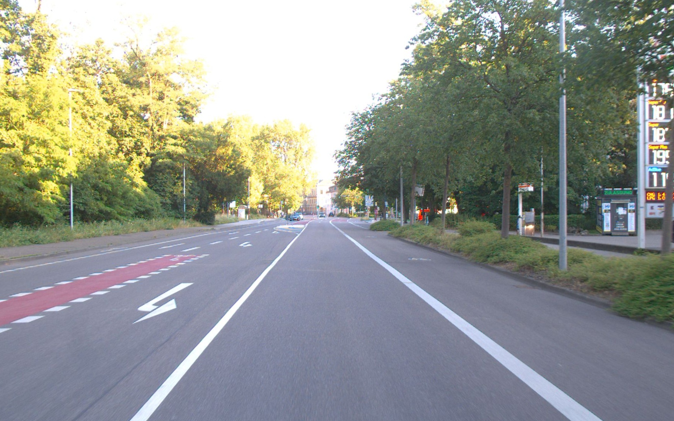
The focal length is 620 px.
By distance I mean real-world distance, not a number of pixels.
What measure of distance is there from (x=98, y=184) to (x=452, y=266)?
30766 millimetres

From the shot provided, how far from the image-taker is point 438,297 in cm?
1115

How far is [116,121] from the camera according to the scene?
60.1 m

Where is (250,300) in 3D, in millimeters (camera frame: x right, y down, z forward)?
(-1465, 1451, 10487)

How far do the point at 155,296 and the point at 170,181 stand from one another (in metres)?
53.9

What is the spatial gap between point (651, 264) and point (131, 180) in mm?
42159

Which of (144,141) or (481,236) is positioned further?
(144,141)

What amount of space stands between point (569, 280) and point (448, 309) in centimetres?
468

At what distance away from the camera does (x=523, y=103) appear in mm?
17910

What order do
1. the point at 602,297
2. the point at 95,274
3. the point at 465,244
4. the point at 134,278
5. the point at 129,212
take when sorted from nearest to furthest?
the point at 602,297 < the point at 134,278 < the point at 95,274 < the point at 465,244 < the point at 129,212

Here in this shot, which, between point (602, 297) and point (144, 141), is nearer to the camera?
point (602, 297)

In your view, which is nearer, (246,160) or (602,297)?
(602,297)

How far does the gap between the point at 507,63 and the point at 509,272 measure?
5.52 m

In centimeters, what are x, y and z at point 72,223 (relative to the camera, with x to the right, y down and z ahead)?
(-1606, 76, 3750)

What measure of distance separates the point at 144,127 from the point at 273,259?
1807 inches

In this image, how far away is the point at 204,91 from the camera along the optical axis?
212ft

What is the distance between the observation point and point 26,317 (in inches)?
356

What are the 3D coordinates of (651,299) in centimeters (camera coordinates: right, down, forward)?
(499, 134, 985)

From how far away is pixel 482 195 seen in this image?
55.1m

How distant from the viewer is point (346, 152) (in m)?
62.3

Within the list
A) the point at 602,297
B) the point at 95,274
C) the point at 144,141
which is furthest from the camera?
the point at 144,141

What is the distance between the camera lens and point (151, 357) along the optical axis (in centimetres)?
639

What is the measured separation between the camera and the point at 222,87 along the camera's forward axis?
65.0 metres
